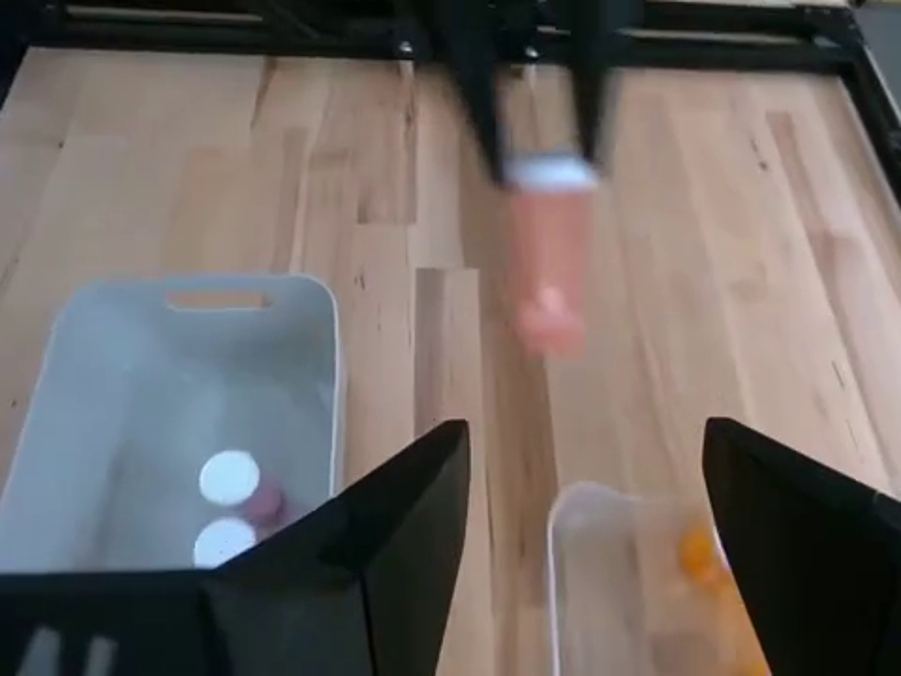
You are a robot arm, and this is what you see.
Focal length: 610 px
<question>width check, the small bottle located at (239,489) vs 0.0096 metres: is it wider
(Y/N)</question>
<answer>Y.</answer>
<question>Quick one: depth of the small bottle located at (239,489) (metres)? Reply in plain English.</question>
<answer>The depth is 0.294 metres.</answer>
<question>Any idea how far the small bottle located at (239,489) is from the white cap located at (228,536) (metres)? Reply in plain English.</question>
<answer>About 0.023 metres, straight-line.</answer>
